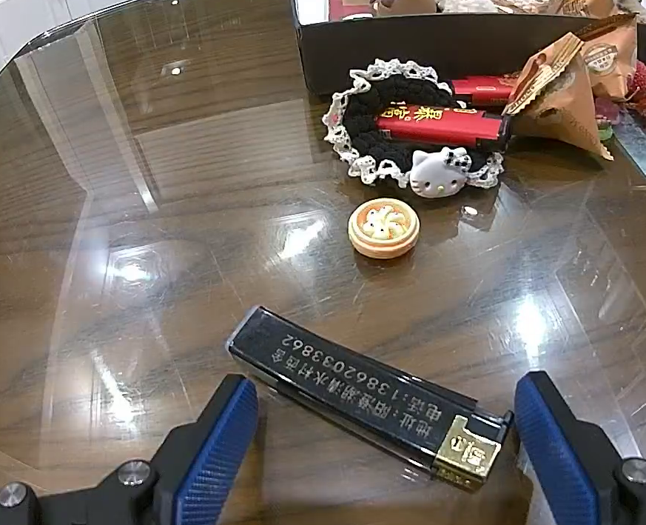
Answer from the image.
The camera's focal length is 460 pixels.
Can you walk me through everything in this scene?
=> A gripper with blue ridged pads reaches in from the bottom of the view, on either side of a black lighter with white Chinese print and a gold-coloured end. Behind it on a shiny brown wood-grain surface are a small round orange charm and a black scrunchie with white lace edging and a white cat face. Red lighters, brown snack packets and a dark box sit toward the back.
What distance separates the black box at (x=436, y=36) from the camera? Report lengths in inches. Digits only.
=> 7.8
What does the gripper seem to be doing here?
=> It seems to be getting ready to pick up the black lighter.
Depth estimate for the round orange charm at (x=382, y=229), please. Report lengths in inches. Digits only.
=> 6.1
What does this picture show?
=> It shows a gripper over a glossy brown table with a black lighter, a small orange charm, a lace-edged scrunchie, red lighters and some brown packets.
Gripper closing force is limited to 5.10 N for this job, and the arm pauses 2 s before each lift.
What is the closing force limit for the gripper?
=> 5.10 N
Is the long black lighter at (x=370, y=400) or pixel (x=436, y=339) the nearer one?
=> long black lighter at (x=370, y=400)
